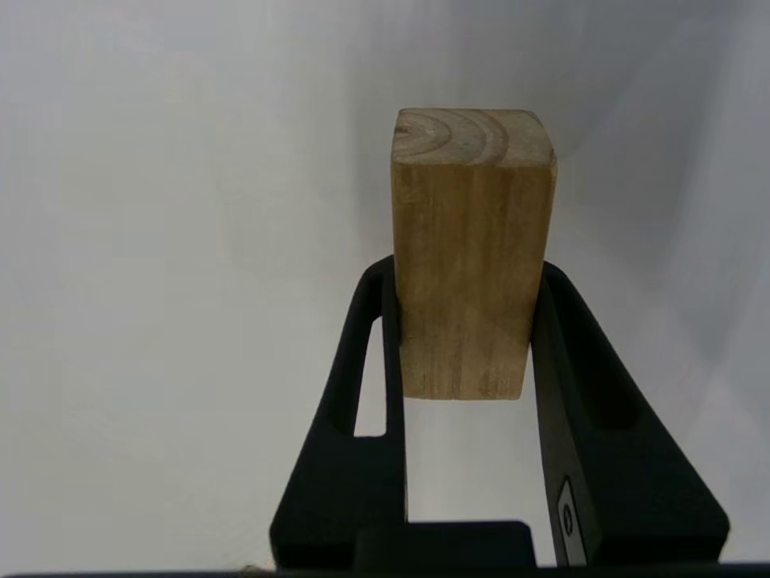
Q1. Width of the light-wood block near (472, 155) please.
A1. It measures about 0.028 m.

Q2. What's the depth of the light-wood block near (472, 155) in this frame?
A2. Looks like 0.089 m.

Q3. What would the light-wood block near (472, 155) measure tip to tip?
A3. I'd say 0.062 m.

